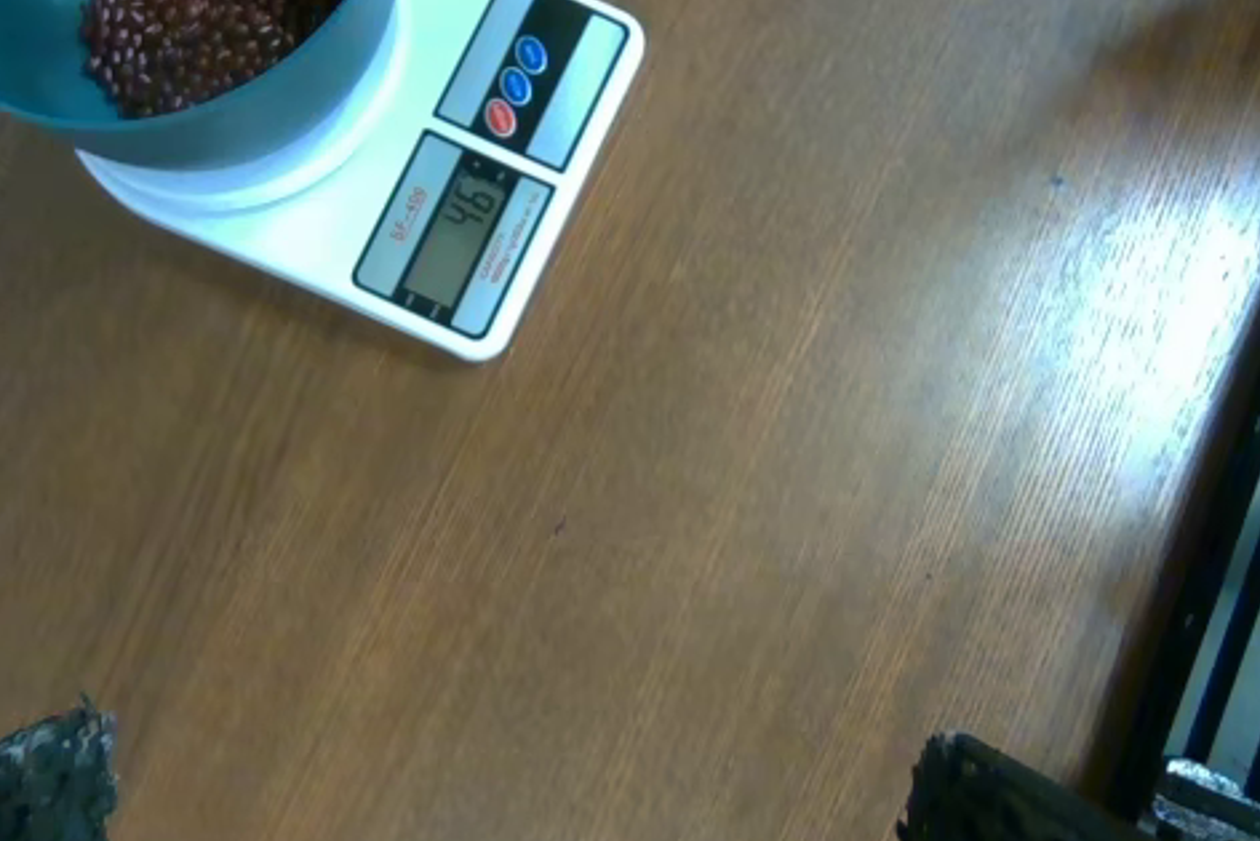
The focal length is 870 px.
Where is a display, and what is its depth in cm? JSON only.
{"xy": [465, 214], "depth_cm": 33.1}
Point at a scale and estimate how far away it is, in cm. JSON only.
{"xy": [401, 212], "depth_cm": 33.0}
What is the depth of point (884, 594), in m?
0.315
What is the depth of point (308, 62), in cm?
26.3
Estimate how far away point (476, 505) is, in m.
0.331
